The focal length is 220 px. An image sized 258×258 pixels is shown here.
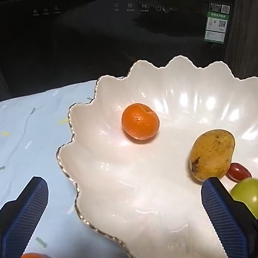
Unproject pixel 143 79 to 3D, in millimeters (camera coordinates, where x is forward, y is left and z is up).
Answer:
(293, -20, 67)

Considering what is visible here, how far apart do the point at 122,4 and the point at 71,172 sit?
1.115 feet

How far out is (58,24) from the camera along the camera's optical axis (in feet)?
1.378

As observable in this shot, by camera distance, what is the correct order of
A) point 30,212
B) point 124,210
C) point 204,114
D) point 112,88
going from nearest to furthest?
point 30,212 < point 124,210 < point 112,88 < point 204,114

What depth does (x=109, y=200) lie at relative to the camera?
0.202 meters

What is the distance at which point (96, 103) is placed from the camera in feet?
0.842

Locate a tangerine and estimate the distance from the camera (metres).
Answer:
(141,120), 0.252 metres

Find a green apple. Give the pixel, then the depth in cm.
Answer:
(252,197), 16.2 cm

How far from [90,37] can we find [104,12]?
0.227 feet

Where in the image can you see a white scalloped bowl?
(113, 163)

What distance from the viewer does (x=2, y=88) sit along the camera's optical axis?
1.904 ft

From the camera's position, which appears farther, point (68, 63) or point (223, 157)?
point (68, 63)

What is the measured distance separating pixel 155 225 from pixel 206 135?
11.3cm

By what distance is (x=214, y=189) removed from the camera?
97mm

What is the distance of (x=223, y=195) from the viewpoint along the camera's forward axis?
9.1 centimetres

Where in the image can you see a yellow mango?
(211, 152)

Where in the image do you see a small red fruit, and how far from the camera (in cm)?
(240, 172), 21.8 cm

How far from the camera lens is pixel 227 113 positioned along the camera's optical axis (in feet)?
0.939

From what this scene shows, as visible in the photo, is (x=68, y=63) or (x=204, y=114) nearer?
(x=204, y=114)

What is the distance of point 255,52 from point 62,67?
18.01 inches

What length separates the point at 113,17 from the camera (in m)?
0.396

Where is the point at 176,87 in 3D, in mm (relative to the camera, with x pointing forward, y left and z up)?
(303, -69, 60)
